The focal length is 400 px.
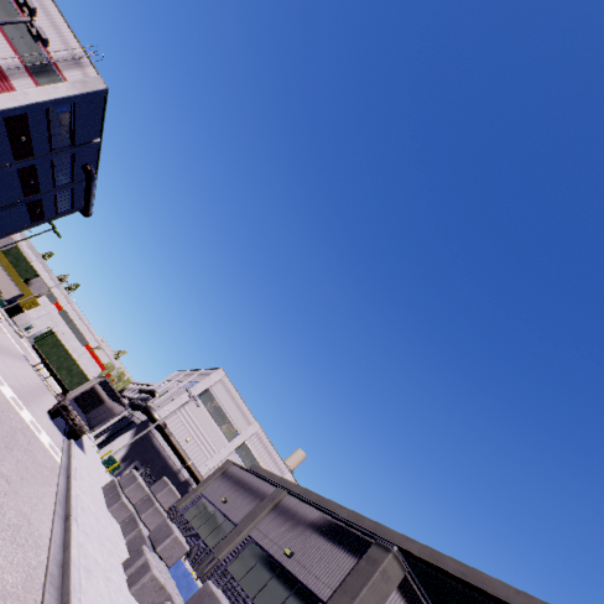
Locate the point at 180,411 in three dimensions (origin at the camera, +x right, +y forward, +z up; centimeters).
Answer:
(-1346, 4589, -1252)

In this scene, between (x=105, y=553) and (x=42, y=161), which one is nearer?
(x=105, y=553)

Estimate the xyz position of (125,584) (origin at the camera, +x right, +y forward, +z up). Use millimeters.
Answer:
(-5331, 12418, -8721)

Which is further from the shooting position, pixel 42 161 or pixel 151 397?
pixel 151 397

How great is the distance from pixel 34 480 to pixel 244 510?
10.5 meters

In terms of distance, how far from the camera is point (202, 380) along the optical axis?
1888 inches

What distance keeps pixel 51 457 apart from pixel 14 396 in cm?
444

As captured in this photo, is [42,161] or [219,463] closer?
[42,161]

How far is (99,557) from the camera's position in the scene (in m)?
11.9

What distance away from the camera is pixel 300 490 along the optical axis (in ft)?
107

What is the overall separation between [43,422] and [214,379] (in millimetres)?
24820

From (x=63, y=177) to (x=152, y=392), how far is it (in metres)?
29.2

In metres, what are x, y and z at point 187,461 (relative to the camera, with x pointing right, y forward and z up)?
(-12.17, 43.89, -17.44)

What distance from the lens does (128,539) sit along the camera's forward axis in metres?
18.4

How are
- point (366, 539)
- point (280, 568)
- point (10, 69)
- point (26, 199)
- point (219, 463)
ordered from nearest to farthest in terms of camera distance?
point (366, 539), point (280, 568), point (10, 69), point (26, 199), point (219, 463)

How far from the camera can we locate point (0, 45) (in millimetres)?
29291

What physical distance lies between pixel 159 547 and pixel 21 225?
4529 centimetres

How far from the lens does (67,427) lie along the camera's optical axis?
110 feet

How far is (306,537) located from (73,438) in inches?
792

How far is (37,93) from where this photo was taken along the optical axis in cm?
2963

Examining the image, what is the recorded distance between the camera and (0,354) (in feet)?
90.5

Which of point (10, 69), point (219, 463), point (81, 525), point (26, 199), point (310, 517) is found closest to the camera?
point (81, 525)

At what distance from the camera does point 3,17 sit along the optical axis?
2976 centimetres
